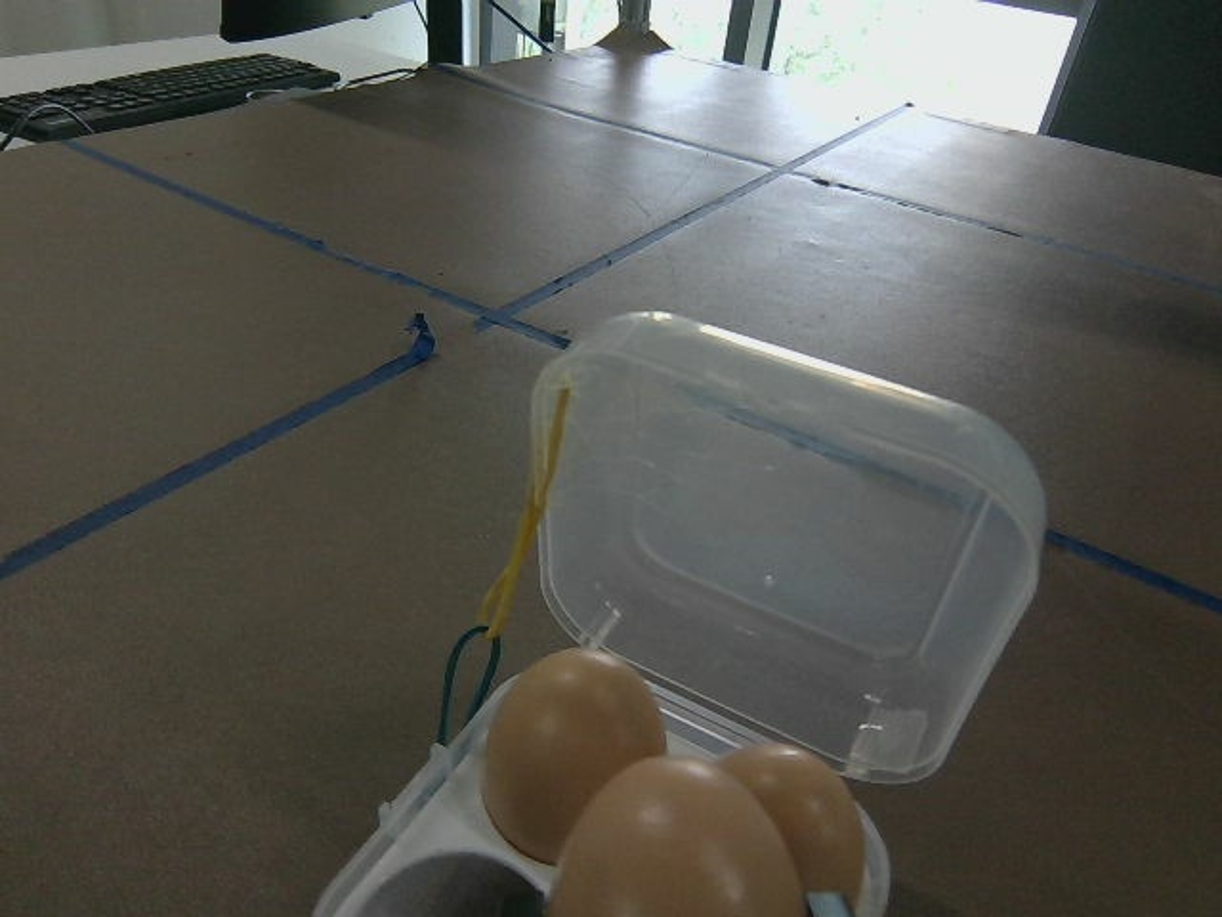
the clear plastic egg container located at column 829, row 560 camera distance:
20.0 cm
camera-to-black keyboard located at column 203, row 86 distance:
110.2 cm
